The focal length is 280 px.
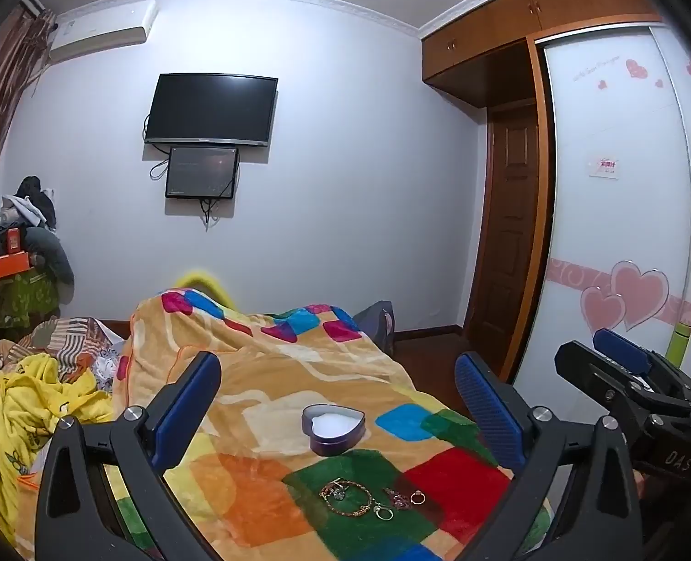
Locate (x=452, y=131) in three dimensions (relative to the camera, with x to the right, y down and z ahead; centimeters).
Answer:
(87.3, -119.0, 191.5)

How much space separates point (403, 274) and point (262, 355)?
158.3cm

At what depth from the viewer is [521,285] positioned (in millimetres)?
1746

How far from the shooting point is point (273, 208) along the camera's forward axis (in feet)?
5.16

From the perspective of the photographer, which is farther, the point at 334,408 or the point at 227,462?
the point at 334,408

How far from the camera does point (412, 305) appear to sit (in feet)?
7.05

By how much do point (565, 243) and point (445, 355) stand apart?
1.28m

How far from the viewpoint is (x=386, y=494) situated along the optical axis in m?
0.28

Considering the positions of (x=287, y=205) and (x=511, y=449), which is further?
(x=287, y=205)

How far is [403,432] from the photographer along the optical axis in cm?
41.2

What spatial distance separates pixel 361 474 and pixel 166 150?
5.586 ft

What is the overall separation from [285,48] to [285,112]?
49.1cm

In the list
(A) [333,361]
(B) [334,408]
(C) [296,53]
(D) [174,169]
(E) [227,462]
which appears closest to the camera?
(E) [227,462]

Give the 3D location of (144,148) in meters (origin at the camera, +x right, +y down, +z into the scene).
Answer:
(-1.142, -0.747, 1.170)

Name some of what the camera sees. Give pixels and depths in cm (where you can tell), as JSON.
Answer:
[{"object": "gold ring", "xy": [383, 512]}, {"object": "heart-shaped box", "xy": [333, 430], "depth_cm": 39.2}, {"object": "gold bracelet", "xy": [345, 496]}, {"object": "patchwork blanket", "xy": [255, 377], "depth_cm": 50.8}]

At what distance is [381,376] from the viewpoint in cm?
74.9

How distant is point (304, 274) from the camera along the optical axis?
174.8cm

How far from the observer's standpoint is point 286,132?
4.847 feet
